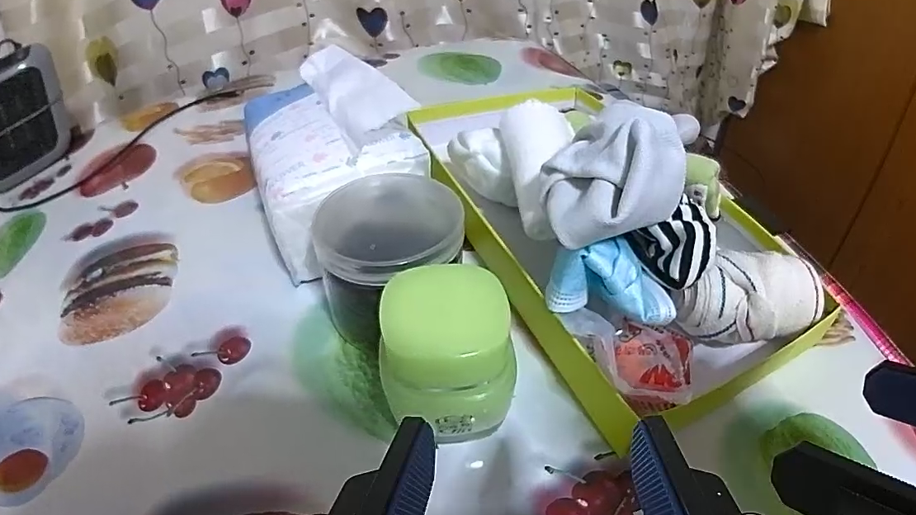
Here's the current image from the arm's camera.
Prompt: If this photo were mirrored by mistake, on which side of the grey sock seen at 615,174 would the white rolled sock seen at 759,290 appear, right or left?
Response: Left

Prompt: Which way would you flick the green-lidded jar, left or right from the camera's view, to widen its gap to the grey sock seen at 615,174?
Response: Left

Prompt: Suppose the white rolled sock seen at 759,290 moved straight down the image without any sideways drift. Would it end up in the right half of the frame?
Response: Yes

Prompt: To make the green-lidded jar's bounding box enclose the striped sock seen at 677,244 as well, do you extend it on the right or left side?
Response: Right

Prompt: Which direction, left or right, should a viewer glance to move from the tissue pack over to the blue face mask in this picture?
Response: Right

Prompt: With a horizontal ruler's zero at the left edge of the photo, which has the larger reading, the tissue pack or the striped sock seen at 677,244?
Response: The striped sock

